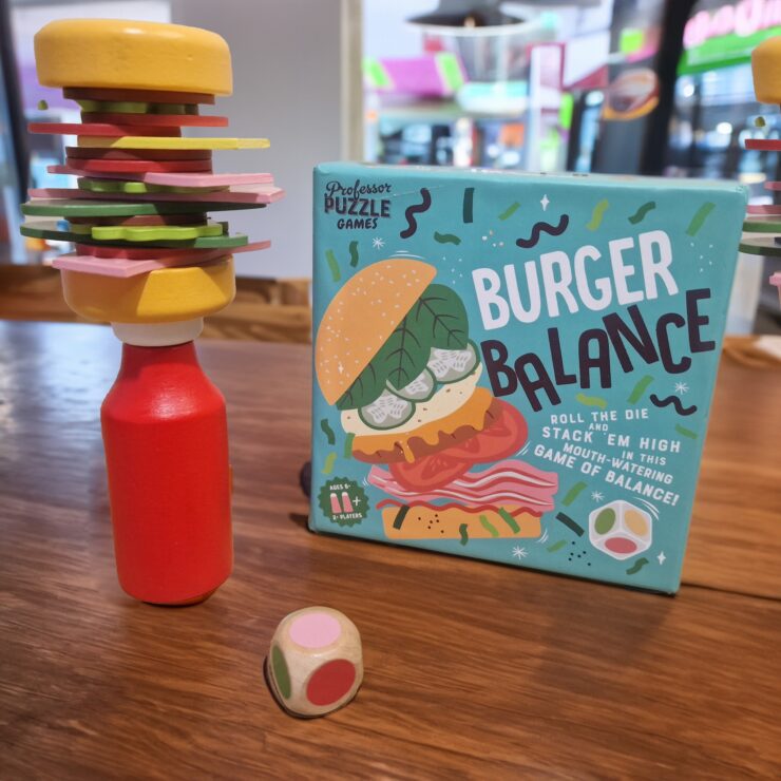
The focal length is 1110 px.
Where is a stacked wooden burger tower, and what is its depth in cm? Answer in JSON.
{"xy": [153, 281], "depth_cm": 36.7}
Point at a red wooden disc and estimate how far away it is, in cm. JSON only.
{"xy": [137, 95], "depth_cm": 36.6}
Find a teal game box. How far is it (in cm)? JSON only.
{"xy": [518, 363], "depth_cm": 42.1}
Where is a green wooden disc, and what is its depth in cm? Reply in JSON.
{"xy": [122, 207], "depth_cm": 36.2}
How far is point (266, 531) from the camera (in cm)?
46.3
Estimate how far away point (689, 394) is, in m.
0.404
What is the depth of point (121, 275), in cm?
35.6
